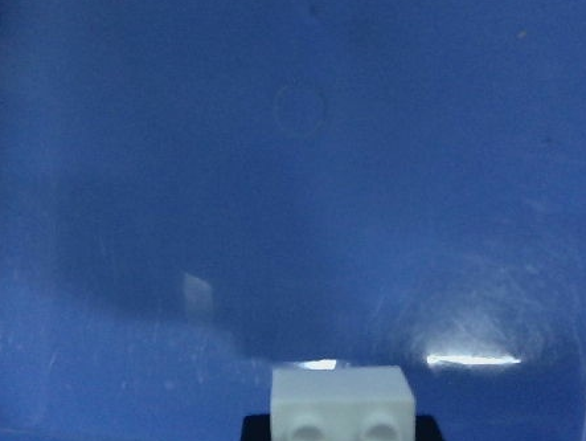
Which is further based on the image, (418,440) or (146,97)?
(146,97)

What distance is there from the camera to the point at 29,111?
0.19 m

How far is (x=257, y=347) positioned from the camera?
0.666ft

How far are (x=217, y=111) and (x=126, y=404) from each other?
101 mm

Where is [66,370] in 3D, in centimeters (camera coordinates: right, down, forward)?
(-7.5, 4.9, 20.3)

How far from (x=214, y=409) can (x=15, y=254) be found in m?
0.08

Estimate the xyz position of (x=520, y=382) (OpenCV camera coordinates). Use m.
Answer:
(0.077, 0.054, 0.205)

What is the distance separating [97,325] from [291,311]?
6.4cm

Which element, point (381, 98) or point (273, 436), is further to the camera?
point (381, 98)

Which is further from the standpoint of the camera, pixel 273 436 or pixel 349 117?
pixel 349 117

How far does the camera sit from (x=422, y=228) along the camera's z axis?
0.651 ft

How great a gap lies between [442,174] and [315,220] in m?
0.04

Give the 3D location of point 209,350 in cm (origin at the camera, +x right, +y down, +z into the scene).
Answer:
(-2.8, 4.3, 20.3)

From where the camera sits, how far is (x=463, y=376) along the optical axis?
0.672ft

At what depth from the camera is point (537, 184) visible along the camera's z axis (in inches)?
7.78

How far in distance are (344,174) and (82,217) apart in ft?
0.28

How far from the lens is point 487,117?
195 mm

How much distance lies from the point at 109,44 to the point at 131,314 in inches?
3.39

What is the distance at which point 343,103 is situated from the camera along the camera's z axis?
0.634 feet

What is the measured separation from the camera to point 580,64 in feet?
0.63

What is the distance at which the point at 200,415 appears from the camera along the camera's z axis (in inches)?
8.08
